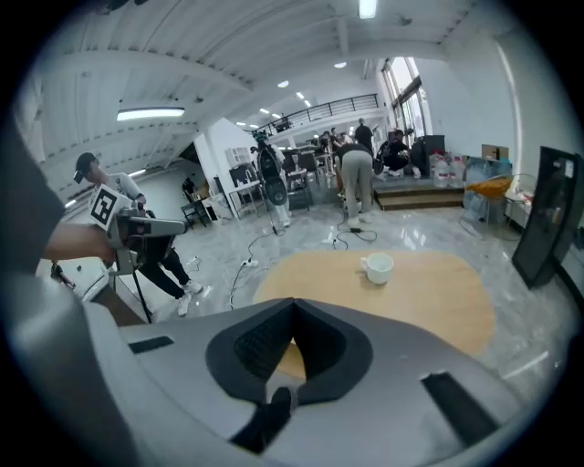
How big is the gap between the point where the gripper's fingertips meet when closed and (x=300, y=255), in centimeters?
73.9

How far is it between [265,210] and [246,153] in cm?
329.4

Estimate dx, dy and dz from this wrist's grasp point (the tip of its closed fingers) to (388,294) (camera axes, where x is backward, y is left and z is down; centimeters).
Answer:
(-33.7, -39.2, 21.7)

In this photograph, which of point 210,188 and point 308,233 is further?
point 210,188

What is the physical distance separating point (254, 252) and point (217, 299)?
2.716 ft

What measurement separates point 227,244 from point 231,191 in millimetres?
1523

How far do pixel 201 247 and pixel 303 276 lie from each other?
2748 mm

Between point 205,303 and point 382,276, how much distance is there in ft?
5.286

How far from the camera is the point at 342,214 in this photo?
2.232 m

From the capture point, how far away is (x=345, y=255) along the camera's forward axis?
2.361 feet

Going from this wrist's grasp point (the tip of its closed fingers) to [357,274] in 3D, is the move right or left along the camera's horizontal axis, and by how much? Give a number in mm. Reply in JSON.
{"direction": "right", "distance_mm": 316}

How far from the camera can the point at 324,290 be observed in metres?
0.562

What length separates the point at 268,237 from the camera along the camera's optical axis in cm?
221.0

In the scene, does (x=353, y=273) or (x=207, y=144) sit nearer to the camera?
(x=353, y=273)

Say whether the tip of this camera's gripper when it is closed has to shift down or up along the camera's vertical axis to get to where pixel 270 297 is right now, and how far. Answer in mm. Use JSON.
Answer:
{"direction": "down", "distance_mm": 286}

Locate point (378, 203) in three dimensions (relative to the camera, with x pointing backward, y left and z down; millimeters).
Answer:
(-2208, -1564, -409)

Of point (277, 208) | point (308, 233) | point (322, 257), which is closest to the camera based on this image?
point (322, 257)

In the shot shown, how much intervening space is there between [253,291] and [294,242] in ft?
2.859

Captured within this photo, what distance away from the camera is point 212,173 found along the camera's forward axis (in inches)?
150.17

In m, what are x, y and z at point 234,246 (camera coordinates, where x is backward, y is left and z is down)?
(-2.232, 0.973, 0.348)

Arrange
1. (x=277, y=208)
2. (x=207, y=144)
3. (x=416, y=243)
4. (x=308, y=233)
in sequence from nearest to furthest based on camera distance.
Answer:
(x=416, y=243), (x=308, y=233), (x=277, y=208), (x=207, y=144)

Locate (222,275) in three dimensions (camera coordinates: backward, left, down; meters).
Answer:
(-1.583, 0.889, 0.635)

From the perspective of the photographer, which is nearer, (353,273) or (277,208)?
(353,273)

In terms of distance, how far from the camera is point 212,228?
357.2cm

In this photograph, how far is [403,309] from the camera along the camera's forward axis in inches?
14.34

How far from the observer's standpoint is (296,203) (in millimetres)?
3115

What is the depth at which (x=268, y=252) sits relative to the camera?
1826 mm
